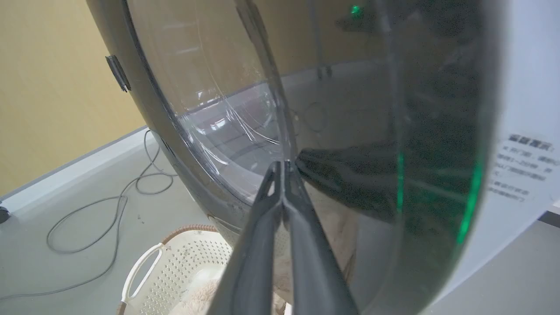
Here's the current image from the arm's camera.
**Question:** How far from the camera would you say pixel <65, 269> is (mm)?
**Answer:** 584 millimetres

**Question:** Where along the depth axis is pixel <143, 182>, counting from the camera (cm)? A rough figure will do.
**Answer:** 84 centimetres

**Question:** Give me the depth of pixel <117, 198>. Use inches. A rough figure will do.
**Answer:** 31 inches

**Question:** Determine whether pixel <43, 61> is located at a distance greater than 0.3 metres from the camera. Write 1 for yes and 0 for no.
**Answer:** 1

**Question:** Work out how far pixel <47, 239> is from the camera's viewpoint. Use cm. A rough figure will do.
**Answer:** 66 centimetres

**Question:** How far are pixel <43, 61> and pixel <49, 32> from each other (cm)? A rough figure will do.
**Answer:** 10 centimetres

